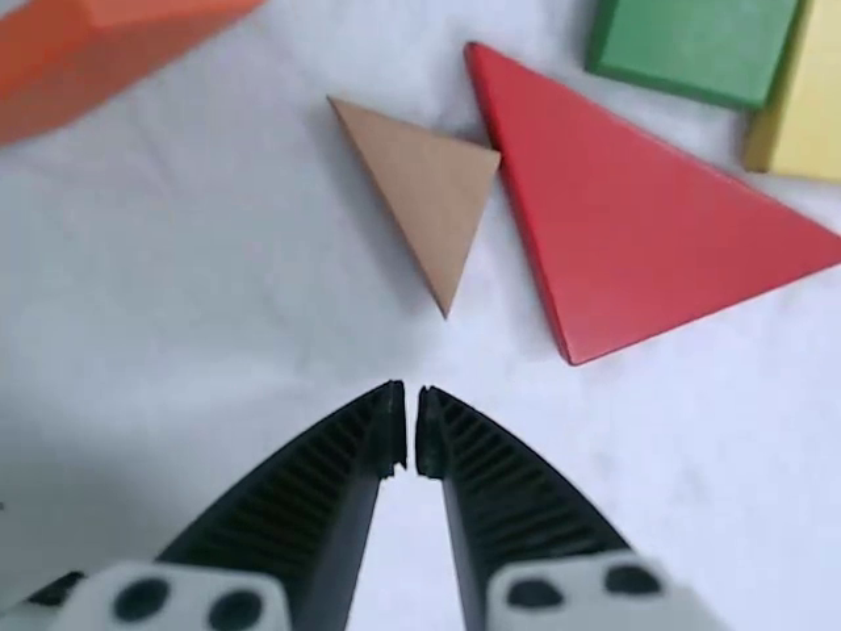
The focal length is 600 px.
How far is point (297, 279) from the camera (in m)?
0.127
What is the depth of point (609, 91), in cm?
12.2
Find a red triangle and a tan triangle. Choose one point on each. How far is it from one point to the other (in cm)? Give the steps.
Red triangle: pixel (631, 224), depth: about 12.2 cm
Tan triangle: pixel (423, 196), depth: about 11.5 cm
Offset across the image: about 4.3 cm
Depth offset = 12.2 - 11.5 = 0.7 cm
Distance = sqrt(offset across the image^2 + depth offset^2) = sqrt(4.3^2 + 0.7^2) = 4.4 cm
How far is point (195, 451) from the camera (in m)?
0.135
